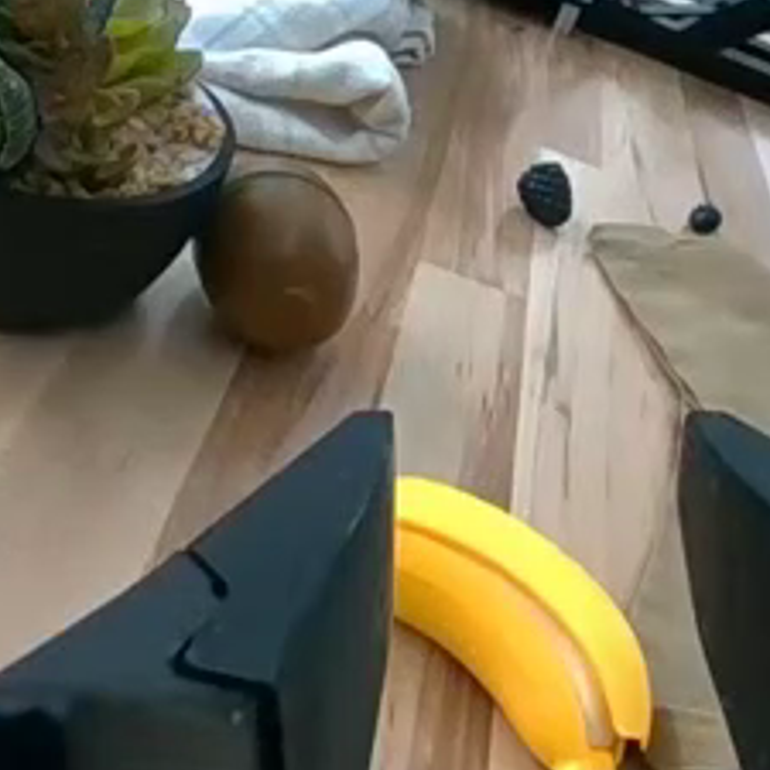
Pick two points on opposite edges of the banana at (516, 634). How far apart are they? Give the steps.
True size: about 3.6 cm
Opposite edges: (468, 675), (586, 576)
Apparent size = sqrt((586 - 468)^2 + (675 - 576)^2) = 154 px
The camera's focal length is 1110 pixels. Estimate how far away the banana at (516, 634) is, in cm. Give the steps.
Distance = focal length * true size / apparent size = 1110 * 3.6 / 154 = 25.9 cm
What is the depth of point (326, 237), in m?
0.323
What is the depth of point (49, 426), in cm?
28.3
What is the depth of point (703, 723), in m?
0.272
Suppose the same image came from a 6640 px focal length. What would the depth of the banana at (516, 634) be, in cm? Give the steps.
Distance = focal length * true size / apparent size = 6640 * 3.6 / 154 = 155.2 cm
